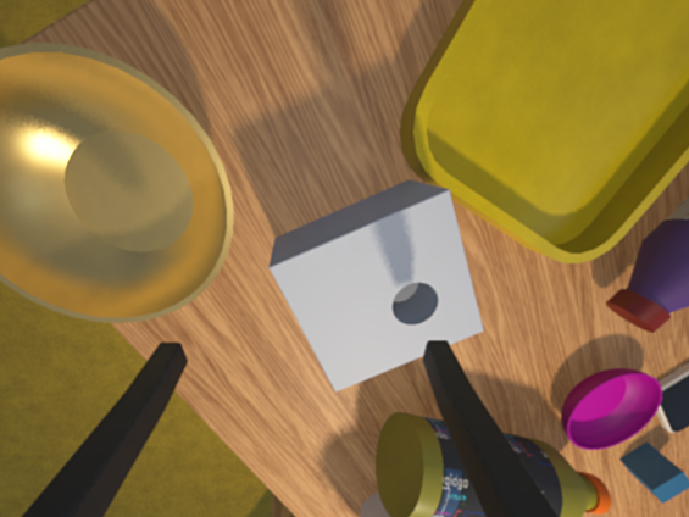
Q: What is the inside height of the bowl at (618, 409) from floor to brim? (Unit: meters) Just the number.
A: 0.017
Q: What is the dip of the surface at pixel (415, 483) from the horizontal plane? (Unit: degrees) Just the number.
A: 89
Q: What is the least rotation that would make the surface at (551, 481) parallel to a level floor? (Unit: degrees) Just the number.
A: 55
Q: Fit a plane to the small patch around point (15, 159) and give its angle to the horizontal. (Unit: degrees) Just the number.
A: 47
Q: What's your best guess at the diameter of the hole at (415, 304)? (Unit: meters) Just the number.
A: 0.024
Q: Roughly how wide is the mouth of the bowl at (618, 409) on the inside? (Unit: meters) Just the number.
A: 0.079
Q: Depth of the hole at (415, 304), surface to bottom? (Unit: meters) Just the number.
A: 0.027
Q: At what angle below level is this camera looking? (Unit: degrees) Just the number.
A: 69
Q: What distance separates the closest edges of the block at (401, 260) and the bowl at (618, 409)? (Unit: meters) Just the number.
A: 0.148
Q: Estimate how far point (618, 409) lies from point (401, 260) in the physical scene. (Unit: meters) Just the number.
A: 0.289
